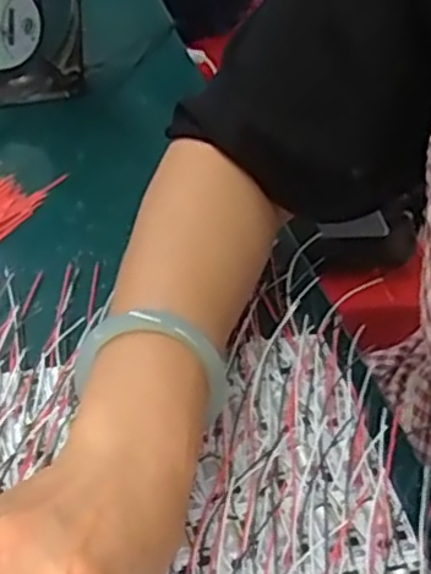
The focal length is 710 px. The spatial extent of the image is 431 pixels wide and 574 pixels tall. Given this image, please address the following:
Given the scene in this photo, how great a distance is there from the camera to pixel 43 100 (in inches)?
23.13

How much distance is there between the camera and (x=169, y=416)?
0.938 ft

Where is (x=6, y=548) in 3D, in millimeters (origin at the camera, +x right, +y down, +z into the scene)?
(-65, 81, 206)

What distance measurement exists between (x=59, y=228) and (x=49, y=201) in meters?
0.03

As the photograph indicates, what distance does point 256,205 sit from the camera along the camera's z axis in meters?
0.39

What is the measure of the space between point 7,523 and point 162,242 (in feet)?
0.62

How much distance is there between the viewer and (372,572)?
0.30 metres

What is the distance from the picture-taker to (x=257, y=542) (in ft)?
1.01

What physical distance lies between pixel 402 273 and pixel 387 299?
32 millimetres

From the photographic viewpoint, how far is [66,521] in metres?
0.22

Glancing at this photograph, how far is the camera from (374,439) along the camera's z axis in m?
0.36

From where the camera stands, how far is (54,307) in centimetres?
41.6

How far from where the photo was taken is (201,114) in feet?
1.29

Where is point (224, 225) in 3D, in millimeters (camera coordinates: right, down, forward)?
(3, -29, 379)

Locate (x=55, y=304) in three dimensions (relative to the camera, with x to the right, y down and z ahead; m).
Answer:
(-0.094, 0.010, 0.419)

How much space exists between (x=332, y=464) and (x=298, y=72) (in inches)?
7.11
